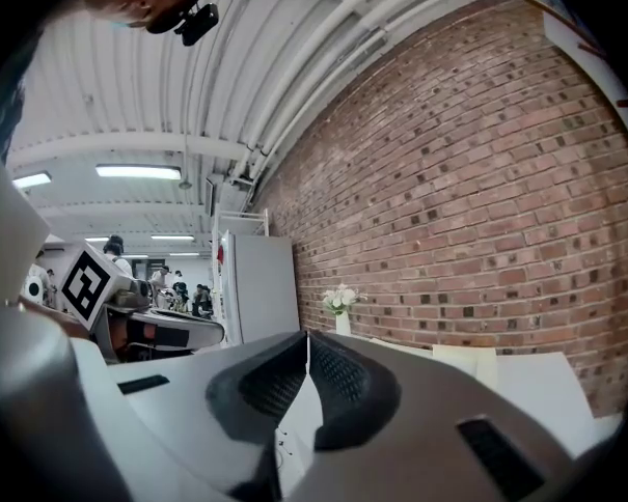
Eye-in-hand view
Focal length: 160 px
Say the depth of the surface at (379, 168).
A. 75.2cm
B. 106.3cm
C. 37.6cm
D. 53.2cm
A.
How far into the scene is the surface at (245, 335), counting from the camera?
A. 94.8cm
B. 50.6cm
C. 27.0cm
A.
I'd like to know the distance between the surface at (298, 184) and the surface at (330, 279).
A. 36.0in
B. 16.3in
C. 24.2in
A.
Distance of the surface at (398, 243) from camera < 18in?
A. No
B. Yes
A.
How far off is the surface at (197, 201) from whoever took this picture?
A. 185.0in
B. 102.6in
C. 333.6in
B.
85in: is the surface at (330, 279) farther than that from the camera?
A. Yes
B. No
B.
